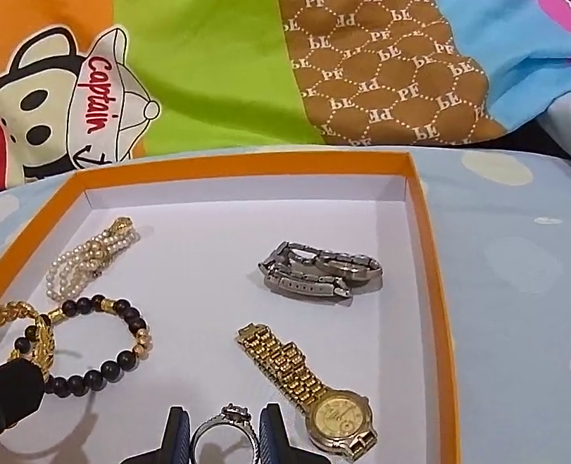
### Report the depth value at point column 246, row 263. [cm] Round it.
21 cm.

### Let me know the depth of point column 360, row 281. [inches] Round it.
8 in.

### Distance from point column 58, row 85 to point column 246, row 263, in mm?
284 mm.

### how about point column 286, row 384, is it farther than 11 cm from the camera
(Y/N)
Y.

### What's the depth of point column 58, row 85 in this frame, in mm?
356 mm.

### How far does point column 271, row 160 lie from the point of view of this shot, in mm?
246 mm.

